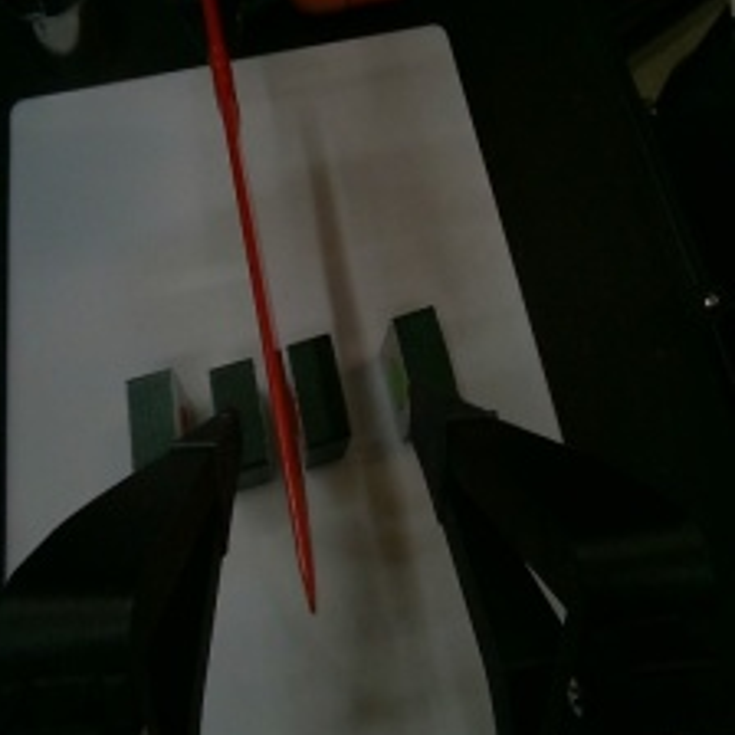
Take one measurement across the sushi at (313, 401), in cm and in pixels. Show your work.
Actual size ≈ 1.6 cm
Edges: (299, 404), (341, 397)
Size in pixels = √((341 − 299)² + (404 − 397)²) = 43 px
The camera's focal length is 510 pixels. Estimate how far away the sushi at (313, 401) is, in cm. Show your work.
Depth = focal length × actual size / size in pixels = 510 × 1.6 / 43 = 19.0 cm
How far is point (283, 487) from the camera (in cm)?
22.2
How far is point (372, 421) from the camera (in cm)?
23.0
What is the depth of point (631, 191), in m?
0.267
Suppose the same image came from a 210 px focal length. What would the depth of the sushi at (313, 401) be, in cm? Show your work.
Depth = focal length × actual size / size in pixels = 210 × 1.6 / 43 = 7.8 cm
